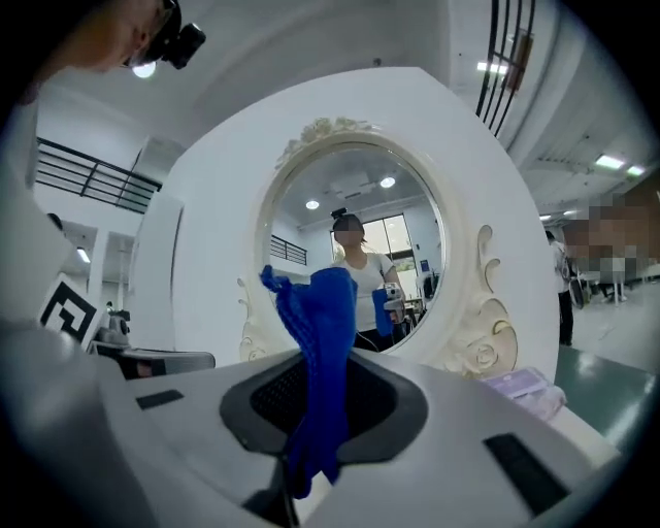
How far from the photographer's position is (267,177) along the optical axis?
1.417 feet

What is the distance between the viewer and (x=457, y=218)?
8.96 inches

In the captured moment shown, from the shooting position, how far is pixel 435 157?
0.26m

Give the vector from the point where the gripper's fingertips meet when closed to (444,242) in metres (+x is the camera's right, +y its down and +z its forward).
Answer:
(0.220, -0.097, 0.143)

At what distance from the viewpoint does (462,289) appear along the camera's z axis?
8.32 inches

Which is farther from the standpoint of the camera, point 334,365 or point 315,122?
point 315,122

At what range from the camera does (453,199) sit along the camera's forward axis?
23.4 cm

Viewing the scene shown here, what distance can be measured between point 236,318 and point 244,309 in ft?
0.17

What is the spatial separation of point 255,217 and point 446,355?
0.55 metres

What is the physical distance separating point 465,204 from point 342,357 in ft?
1.09

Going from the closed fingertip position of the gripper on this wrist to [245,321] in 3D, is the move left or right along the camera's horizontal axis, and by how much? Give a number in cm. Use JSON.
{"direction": "left", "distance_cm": 22.6}

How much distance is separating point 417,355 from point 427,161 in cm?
37.8

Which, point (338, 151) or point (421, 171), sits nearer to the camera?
point (421, 171)

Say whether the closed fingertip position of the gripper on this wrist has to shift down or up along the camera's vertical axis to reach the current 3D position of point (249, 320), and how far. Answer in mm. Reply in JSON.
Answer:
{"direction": "down", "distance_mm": 92}

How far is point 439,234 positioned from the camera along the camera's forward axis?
26.3cm

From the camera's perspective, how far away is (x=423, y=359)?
8.65 inches

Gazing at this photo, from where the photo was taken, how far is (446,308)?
0.735 ft

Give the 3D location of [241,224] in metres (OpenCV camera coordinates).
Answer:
(-0.285, -0.136, 0.456)

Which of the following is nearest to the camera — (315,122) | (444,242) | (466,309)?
(466,309)

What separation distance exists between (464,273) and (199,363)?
386 mm

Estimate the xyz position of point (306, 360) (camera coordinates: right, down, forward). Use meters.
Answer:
(-0.013, 0.054, 0.081)

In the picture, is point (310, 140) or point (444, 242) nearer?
point (444, 242)

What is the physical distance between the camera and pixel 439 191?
0.24 meters

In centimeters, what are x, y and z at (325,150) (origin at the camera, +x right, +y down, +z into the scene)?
(-1.4, -35.5, 41.1)

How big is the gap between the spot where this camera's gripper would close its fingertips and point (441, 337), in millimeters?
230

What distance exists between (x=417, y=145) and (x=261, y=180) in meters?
0.45

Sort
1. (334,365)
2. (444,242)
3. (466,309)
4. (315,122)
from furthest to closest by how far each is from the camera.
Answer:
(315,122)
(444,242)
(466,309)
(334,365)
